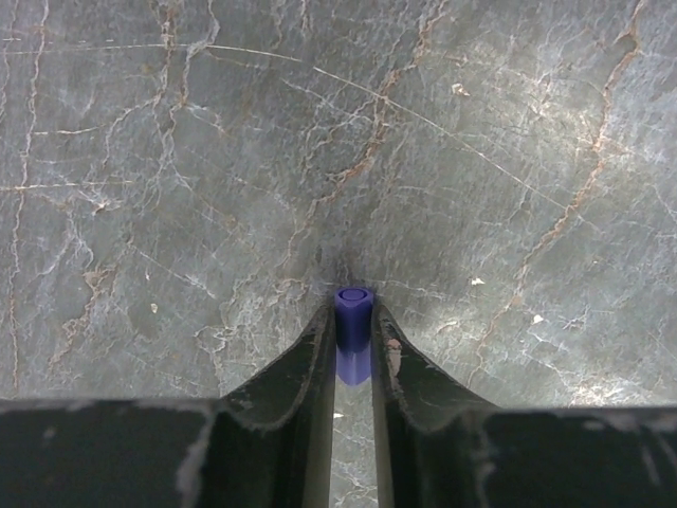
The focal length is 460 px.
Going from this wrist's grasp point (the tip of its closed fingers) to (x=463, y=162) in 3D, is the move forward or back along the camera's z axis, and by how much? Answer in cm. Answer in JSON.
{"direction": "back", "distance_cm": 2.0}

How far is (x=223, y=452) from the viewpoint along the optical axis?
32mm

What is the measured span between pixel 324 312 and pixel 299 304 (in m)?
0.023

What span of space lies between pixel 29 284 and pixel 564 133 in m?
0.179

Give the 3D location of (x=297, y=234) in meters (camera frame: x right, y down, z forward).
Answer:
(-0.013, -0.006, 0.144)

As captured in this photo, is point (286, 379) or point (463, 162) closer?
point (286, 379)

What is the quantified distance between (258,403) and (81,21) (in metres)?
0.118

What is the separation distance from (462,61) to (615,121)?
0.045 metres

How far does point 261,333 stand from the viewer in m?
0.159

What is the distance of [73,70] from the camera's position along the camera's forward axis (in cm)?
13.3

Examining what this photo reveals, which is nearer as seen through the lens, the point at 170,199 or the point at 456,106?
the point at 456,106

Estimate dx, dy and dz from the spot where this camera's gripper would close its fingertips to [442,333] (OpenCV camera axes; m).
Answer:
(0.030, 0.008, 0.002)

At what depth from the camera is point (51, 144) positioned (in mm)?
142

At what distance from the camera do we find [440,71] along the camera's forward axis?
121mm

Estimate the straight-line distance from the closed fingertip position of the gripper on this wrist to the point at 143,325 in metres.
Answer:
0.075

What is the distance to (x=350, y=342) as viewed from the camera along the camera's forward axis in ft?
0.455

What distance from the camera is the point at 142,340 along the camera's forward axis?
16.6cm

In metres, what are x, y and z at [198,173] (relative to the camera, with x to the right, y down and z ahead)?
(-0.042, -0.024, 0.140)

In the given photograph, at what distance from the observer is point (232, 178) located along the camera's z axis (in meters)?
0.139

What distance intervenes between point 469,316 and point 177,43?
0.389 ft

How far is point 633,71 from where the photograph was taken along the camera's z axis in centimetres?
11.5

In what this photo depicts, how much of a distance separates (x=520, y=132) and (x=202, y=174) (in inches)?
3.67

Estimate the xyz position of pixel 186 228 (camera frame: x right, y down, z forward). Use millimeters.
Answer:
(-48, -8, 147)

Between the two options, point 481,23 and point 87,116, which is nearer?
point 481,23

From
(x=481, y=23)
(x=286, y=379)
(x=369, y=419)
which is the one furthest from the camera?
(x=369, y=419)

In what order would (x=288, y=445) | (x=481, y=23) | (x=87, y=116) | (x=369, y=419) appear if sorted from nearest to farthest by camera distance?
1. (x=288, y=445)
2. (x=481, y=23)
3. (x=87, y=116)
4. (x=369, y=419)

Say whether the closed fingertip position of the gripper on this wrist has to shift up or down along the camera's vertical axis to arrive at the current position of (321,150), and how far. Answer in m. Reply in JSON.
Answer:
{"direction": "up", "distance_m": 0.049}
